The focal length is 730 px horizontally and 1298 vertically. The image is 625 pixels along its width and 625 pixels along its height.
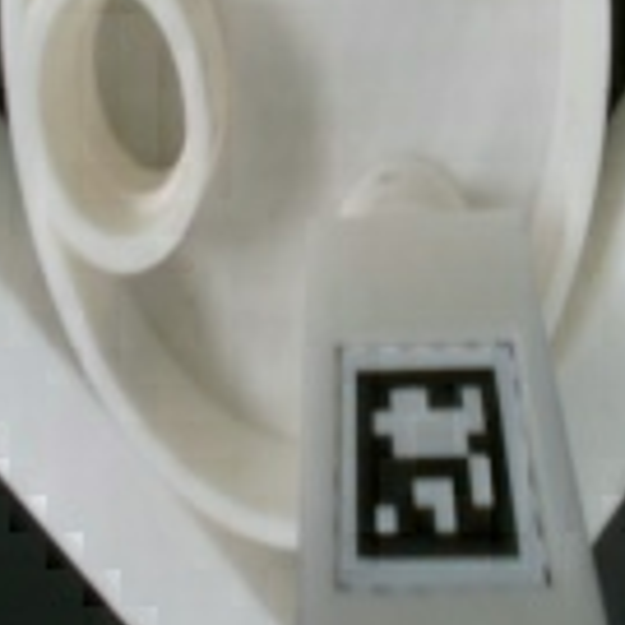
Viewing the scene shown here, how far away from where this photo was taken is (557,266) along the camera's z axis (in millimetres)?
126

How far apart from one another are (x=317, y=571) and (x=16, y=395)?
77 mm

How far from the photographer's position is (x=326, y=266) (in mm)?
113

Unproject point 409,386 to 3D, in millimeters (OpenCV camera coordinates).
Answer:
(13, 6, 100)

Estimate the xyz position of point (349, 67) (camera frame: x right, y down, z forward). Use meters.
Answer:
(0.007, -0.027, 0.142)

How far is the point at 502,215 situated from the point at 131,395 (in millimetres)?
69

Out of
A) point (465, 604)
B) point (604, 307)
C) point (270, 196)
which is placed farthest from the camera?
point (270, 196)

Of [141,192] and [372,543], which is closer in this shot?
[372,543]

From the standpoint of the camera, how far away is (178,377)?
150 mm

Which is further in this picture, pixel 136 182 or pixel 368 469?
pixel 136 182

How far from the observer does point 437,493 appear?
9.1 cm

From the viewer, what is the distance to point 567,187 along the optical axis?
12.6cm

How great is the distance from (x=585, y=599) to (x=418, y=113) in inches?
2.89

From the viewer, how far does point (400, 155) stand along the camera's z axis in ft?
0.474

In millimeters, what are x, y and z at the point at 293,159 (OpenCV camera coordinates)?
(-4, -17, 146)

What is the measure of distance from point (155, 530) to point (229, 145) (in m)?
0.044

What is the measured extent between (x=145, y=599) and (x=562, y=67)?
3.85 inches

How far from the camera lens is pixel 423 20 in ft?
0.457

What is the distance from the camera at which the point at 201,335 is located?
153 mm

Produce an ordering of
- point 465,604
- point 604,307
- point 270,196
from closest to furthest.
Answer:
point 465,604, point 604,307, point 270,196

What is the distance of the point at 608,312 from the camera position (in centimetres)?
12.5

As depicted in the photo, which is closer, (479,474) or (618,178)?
(479,474)
